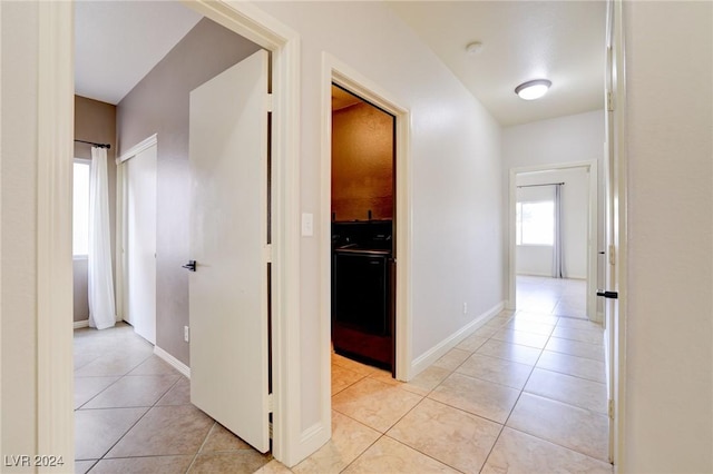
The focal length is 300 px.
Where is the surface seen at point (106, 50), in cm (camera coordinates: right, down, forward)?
(-219, -164, 262)

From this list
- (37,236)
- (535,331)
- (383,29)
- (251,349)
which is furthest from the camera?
(535,331)

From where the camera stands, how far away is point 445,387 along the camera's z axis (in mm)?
2268

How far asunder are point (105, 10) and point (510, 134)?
4.90m

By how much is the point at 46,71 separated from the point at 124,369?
8.50 feet

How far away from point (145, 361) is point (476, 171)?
159 inches

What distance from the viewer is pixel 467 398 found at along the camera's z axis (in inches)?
82.9

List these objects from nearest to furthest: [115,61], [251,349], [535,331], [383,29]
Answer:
[251,349] < [383,29] < [115,61] < [535,331]

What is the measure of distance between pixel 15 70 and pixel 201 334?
5.02 ft

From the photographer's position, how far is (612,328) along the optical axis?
174cm

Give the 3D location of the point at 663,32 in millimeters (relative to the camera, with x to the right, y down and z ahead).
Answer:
(861, -573, 839)

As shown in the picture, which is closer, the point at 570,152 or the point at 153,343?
the point at 153,343

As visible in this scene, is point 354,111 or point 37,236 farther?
point 354,111

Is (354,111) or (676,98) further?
(354,111)

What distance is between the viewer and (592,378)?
2.39 metres

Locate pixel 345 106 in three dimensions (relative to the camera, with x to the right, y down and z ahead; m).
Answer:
(-0.12, -1.50, 3.43)

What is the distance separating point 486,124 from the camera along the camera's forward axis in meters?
4.06

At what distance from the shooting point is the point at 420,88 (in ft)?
8.39

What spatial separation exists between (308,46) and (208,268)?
1382mm

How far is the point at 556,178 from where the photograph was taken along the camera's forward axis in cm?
775

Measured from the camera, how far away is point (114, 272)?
381cm

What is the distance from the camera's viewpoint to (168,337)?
8.65ft

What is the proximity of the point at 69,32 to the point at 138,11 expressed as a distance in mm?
1827
